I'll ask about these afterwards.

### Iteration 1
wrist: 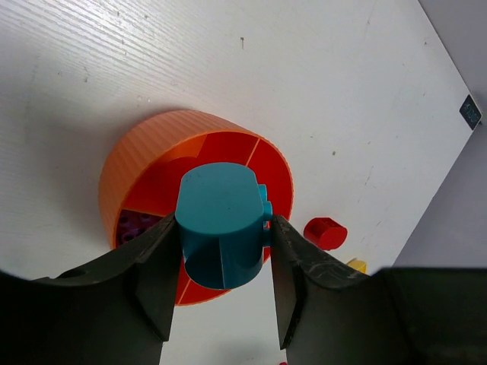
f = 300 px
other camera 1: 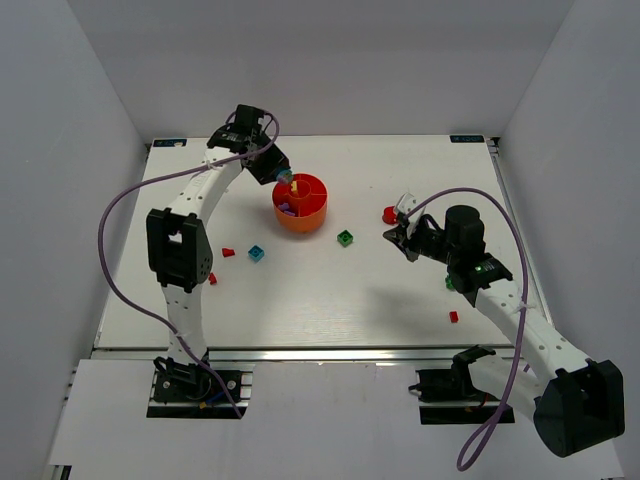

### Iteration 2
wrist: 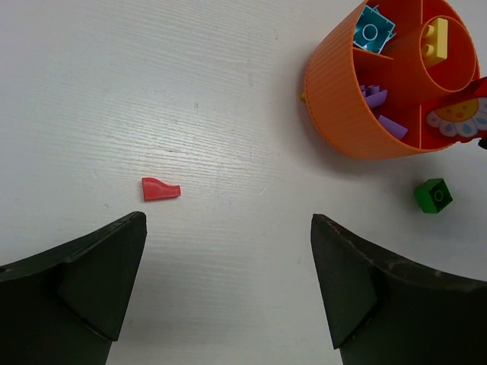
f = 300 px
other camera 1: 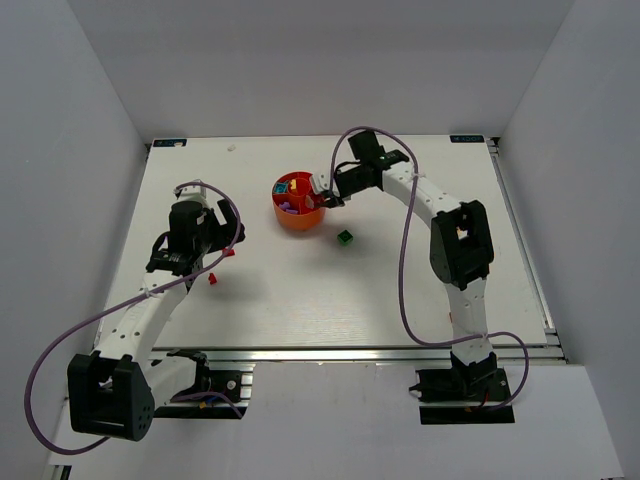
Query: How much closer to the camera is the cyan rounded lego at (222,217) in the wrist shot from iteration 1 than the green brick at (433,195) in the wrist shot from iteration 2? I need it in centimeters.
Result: 23 centimeters.
